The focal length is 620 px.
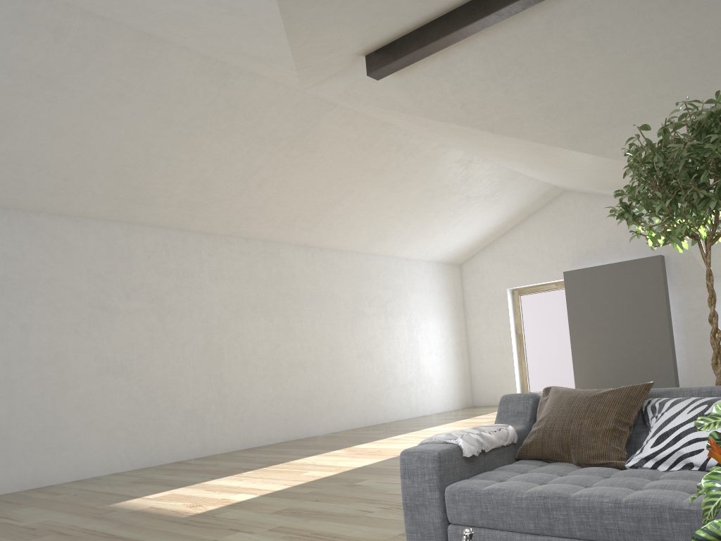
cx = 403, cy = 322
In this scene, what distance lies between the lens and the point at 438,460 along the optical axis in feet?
7.95

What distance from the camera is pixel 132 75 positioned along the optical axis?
5.29 meters

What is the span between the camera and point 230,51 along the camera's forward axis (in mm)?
5001

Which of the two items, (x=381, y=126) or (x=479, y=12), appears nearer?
(x=479, y=12)

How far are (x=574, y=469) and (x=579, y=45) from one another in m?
3.99

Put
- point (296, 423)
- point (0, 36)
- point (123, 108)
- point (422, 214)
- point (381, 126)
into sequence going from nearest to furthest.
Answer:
1. point (0, 36)
2. point (123, 108)
3. point (381, 126)
4. point (296, 423)
5. point (422, 214)

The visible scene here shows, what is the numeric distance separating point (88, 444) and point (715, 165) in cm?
632

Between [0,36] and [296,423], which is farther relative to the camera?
[296,423]

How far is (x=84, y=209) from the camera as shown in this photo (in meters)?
6.63

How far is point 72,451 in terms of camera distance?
6408 mm

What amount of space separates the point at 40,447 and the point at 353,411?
4.41 metres

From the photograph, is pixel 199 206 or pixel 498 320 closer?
pixel 199 206

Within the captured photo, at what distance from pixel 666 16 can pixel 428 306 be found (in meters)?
7.04

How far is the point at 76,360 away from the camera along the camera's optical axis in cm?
653

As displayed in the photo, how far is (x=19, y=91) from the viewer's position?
5.03 meters

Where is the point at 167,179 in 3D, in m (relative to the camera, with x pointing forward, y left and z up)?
(6.70, 2.53, 1.53)

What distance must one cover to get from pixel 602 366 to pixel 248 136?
21.6 feet

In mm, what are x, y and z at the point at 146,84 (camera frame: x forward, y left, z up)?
(5433, 2240, 2070)

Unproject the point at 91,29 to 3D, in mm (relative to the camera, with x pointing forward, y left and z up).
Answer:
(4775, 2383, 2233)

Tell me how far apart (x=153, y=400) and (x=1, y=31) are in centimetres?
397

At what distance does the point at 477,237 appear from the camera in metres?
11.3

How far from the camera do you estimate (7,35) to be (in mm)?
4568

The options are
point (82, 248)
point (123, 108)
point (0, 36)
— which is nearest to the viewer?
point (0, 36)
